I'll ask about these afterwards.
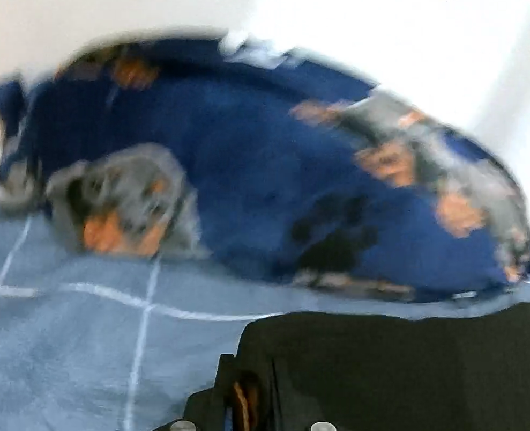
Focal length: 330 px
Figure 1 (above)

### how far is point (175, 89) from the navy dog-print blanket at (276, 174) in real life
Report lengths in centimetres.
12.4 centimetres

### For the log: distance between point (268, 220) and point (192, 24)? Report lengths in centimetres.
25.1 centimetres

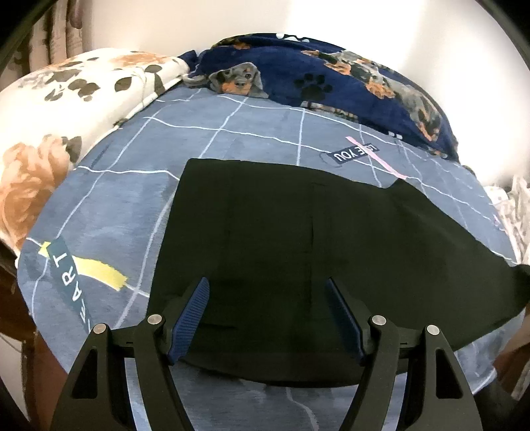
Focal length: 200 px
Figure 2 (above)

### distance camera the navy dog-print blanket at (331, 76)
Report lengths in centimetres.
33.6 centimetres

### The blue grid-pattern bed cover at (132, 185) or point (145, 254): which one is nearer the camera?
point (145, 254)

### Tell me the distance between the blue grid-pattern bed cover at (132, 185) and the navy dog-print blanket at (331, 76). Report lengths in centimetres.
42.4 centimetres

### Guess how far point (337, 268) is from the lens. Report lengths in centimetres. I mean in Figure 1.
27.2 centimetres

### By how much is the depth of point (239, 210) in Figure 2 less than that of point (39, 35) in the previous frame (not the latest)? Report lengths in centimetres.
13.1 centimetres

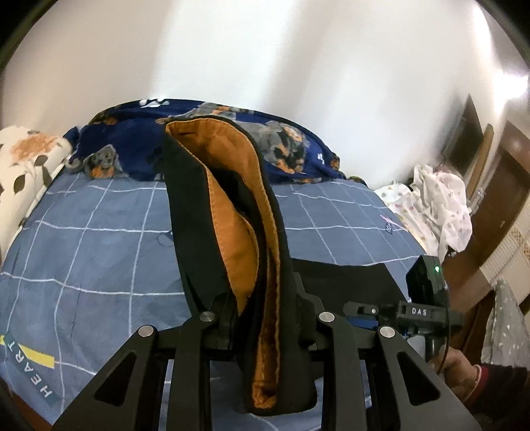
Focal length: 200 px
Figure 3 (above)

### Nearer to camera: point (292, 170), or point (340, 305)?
point (340, 305)

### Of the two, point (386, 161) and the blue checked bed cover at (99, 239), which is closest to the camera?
the blue checked bed cover at (99, 239)

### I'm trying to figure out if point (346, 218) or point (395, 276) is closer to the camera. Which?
point (395, 276)

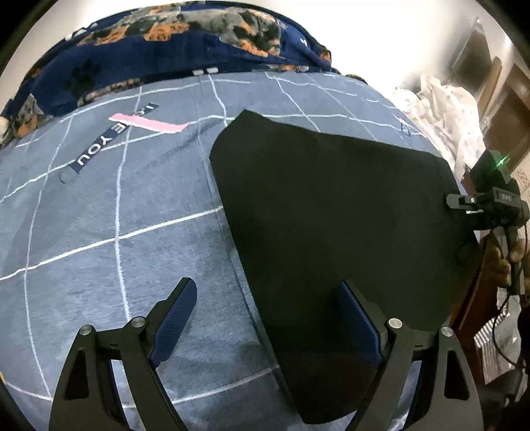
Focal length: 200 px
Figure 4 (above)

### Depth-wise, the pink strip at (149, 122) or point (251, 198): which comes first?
point (251, 198)

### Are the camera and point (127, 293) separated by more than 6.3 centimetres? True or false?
true

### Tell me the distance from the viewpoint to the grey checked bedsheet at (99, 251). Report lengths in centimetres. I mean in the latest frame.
12.1 centimetres

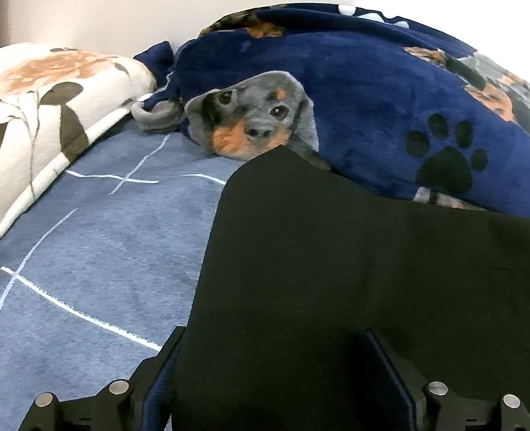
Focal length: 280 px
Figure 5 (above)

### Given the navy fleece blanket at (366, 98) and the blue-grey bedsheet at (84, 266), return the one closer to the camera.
the blue-grey bedsheet

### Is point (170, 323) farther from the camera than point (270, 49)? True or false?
false

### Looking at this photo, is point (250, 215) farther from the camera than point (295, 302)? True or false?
true

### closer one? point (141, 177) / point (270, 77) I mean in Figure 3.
point (141, 177)

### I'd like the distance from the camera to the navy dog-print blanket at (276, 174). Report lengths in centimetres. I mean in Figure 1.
24.7 centimetres

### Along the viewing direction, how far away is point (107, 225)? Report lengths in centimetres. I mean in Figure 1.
22.8 centimetres

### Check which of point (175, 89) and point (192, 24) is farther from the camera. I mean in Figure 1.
point (192, 24)

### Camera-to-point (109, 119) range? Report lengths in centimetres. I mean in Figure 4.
19.2 centimetres

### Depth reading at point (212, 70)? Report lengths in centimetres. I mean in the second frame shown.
38.2 centimetres

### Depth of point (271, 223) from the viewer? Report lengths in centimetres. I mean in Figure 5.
14.0 centimetres

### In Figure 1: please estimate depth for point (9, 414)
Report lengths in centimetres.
11.4 centimetres

